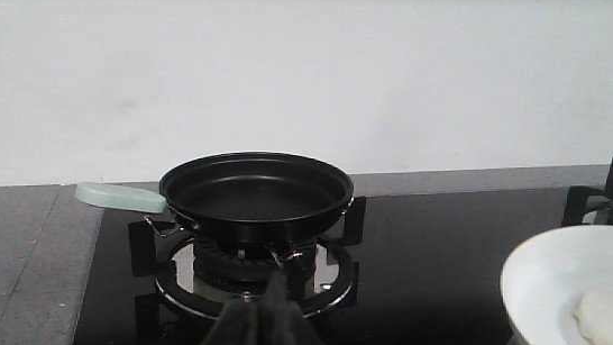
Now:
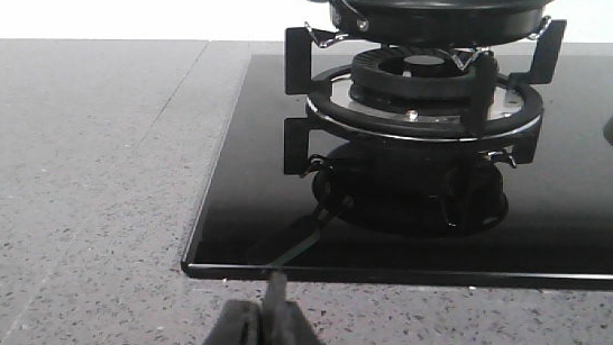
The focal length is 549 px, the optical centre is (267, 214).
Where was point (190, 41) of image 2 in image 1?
[40, 188]
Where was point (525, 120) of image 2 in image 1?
[341, 291]
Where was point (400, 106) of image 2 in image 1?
[236, 285]
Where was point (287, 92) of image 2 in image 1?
[135, 275]
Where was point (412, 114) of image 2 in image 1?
[246, 295]
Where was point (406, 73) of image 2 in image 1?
[241, 252]
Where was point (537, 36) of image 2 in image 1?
[344, 211]
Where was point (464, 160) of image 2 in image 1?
hidden
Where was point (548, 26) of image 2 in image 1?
[351, 203]
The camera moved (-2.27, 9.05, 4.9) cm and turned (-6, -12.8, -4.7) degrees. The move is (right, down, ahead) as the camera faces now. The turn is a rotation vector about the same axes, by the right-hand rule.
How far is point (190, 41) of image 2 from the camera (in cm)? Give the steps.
In image 1: (40, 188)
Lens distortion: small
Corrected for the turn = (40, 188) rotated by (6, 12.8, 4.7) degrees = (177, 120)
Disparity in y = 120 - 41 = 79 px
Pixels from centre = 120 - 214 = -94 px
Depth = (focal length * move down - pixels from centre * move ahead) / disparity = (549 * 9.05 - (-94) * 4.9) / 79 = (4968.45 - (-460.6)) / 79 = 5429.05 / 79 = 68.7 cm
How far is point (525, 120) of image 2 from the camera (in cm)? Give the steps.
In image 1: (341, 291)
Lens distortion: small
Corrected for the turn = (341, 291) rotated by (6, 12.8, 4.7) degrees = (466, 247)
Disparity in y = 247 - 120 = 127 px
Pixels from centre = 247 - 214 = 33 px
Depth = (focal length * move down - pixels from centre * move ahead) / disparity = (549 * 9.05 - 33 * 4.9) / 127 = (4968.45 - 161.7) / 127 = 4806.75 / 127 = 37.8 cm
